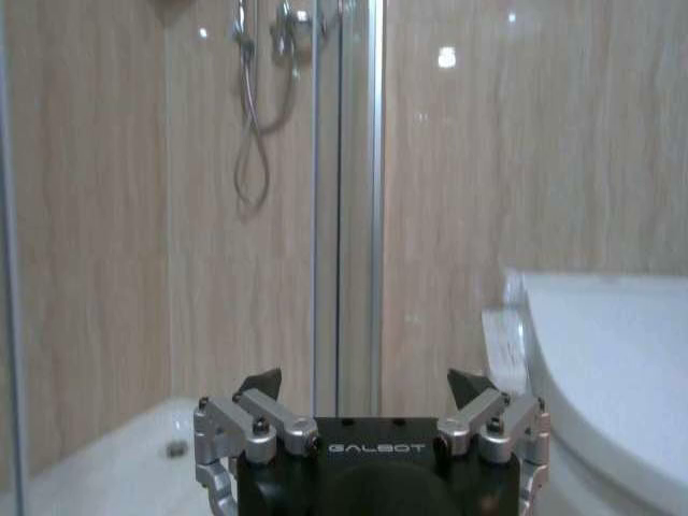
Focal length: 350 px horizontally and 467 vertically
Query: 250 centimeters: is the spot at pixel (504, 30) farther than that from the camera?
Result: Nope
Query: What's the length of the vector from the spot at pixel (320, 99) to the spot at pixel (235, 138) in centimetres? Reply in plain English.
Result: The 3D distance between the spot at pixel (320, 99) and the spot at pixel (235, 138) comes to 64.5 centimeters.
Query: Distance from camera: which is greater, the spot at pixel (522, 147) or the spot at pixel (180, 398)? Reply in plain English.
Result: Of the spot at pixel (522, 147) and the spot at pixel (180, 398), the camera is farther from the spot at pixel (180, 398).
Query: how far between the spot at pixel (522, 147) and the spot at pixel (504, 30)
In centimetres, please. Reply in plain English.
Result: Measured point to point, the spot at pixel (522, 147) and the spot at pixel (504, 30) are 27.6 centimeters apart.
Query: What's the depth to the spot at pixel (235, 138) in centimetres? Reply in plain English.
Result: In camera coordinates, the spot at pixel (235, 138) has a depth of 130.7 centimeters.
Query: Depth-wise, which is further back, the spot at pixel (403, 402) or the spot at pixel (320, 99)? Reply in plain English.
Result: Depth comparison of the spot at pixel (403, 402) and the spot at pixel (320, 99): the farther is the spot at pixel (403, 402).
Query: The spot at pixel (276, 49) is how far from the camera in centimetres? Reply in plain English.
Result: Relative to the camera, the spot at pixel (276, 49) sits at a depth of 125.3 centimeters.
